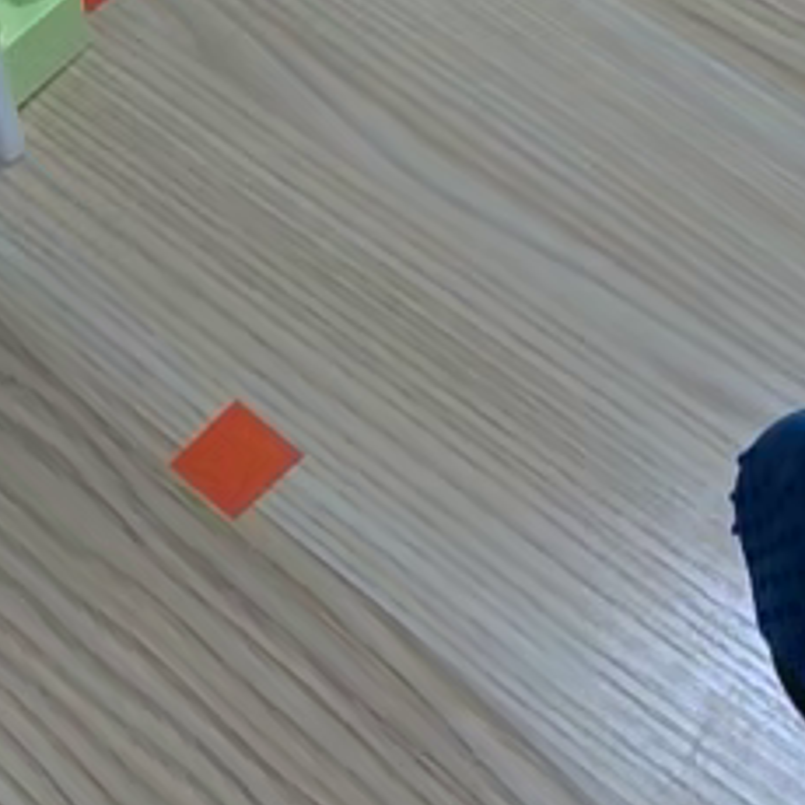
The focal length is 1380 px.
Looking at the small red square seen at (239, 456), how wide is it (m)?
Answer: 0.020 m, roughly.
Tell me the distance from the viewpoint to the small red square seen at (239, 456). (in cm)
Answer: It's roughly 28.7 cm from the lens.
